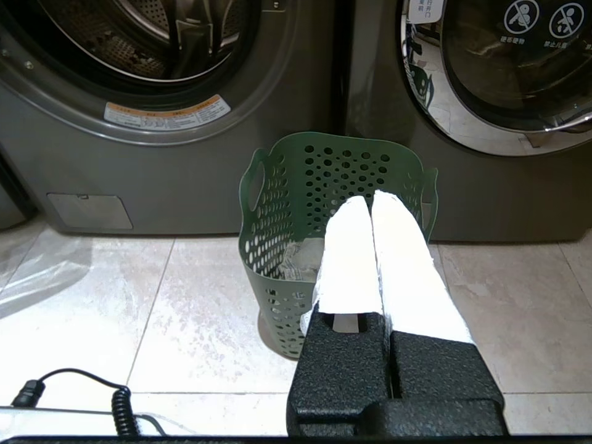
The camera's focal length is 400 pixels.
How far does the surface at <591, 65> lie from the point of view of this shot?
68 cm
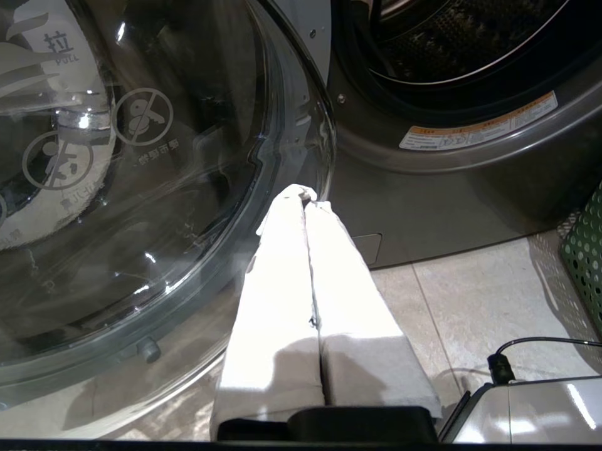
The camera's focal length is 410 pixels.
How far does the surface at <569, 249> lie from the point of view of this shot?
88 cm
